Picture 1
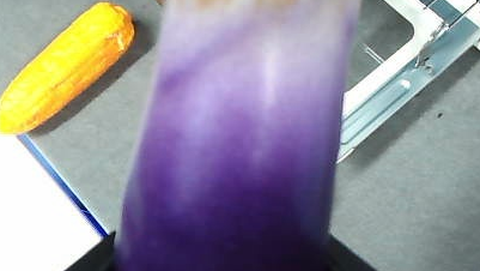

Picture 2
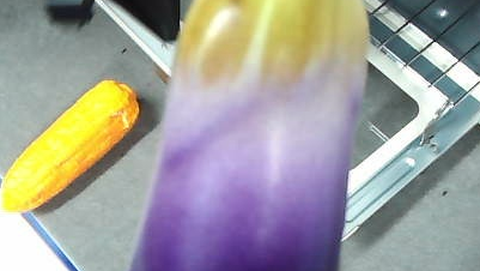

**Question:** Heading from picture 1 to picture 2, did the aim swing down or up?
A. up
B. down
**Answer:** A

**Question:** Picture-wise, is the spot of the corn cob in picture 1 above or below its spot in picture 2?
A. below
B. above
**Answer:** B

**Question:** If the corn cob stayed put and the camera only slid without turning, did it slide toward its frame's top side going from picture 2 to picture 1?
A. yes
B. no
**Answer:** B

